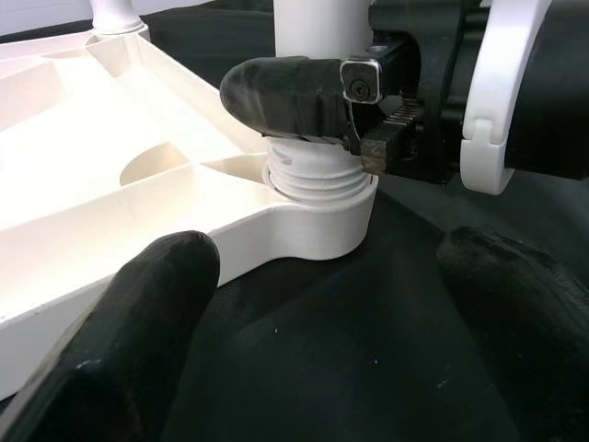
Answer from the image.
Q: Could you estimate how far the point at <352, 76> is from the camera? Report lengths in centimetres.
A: It's about 9.7 centimetres away.
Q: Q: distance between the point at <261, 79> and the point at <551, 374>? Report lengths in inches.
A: 4.1 inches or so.
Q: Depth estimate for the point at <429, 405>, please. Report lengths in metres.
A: Somewhere near 0.125 metres.
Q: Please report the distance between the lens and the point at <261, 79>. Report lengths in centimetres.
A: Approximately 11.8 centimetres.
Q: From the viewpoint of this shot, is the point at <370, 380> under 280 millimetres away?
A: Yes.
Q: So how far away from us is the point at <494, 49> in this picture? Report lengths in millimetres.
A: 85 millimetres from the camera.
